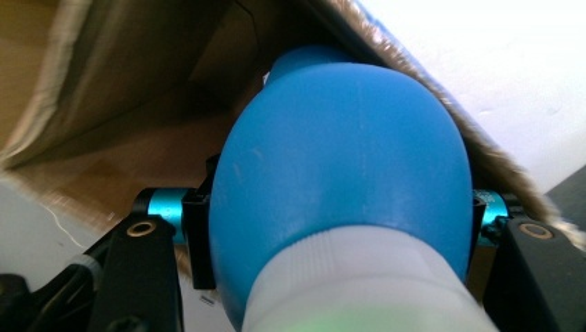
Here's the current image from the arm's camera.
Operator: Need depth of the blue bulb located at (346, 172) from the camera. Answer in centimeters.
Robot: 6.3 centimeters
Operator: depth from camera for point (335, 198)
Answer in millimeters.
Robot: 62 millimeters
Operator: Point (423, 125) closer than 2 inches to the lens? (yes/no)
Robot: No
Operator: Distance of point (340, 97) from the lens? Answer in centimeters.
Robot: 6.7 centimeters
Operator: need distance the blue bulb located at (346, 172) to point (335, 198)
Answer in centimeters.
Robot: 0.6 centimeters
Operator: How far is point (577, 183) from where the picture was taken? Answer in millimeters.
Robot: 300 millimeters
